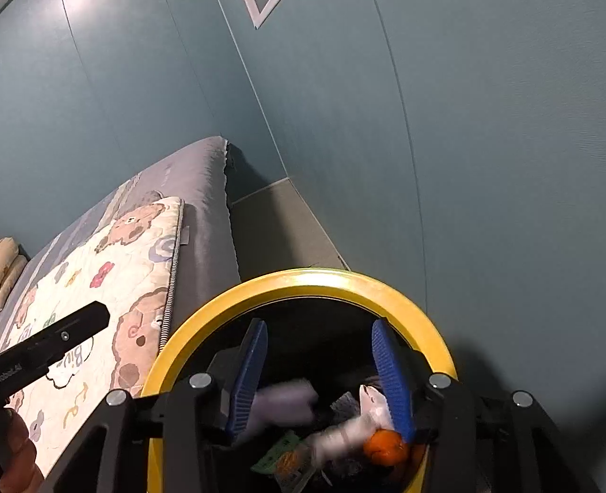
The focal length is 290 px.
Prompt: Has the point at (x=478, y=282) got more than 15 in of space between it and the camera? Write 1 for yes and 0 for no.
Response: 0

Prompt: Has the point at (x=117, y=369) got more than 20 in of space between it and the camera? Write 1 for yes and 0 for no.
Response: 0

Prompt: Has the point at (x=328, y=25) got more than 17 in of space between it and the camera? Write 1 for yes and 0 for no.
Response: 0

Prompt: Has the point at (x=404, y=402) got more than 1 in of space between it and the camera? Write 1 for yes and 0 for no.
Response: 1

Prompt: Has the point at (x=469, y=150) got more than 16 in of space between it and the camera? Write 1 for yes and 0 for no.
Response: 0

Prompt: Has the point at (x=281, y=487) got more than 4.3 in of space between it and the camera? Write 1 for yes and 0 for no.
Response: 1

